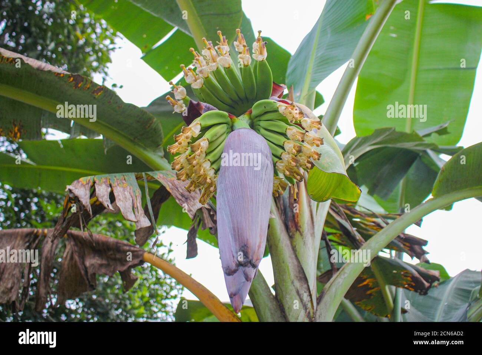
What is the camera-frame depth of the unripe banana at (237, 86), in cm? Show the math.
Edges: (228, 67), (247, 101)
Real size across the view ≈ 11.1 cm
Apparent size = √((247 - 228)² + (101 - 67)²) = 39 px
Focal length ≈ 410 px
Depth = focal length × real size / apparent size = 410 × 11.1 / 39 = 116.7 cm
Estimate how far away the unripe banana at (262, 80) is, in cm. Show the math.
Edges: (263, 59), (264, 99)
Real size across the view ≈ 11.4 cm
Apparent size = √((264 - 263)² + (99 - 59)²) = 40 px
Depth = focal length × real size / apparent size = 410 × 11.4 / 40 = 116.8 cm
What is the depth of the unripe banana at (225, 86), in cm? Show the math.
Edges: (215, 69), (237, 102)
Real size across the view ≈ 11.6 cm
Apparent size = √((237 - 215)² + (102 - 69)²) = 40 px
Depth = focal length × real size / apparent size = 410 × 11.6 / 40 = 118.9 cm
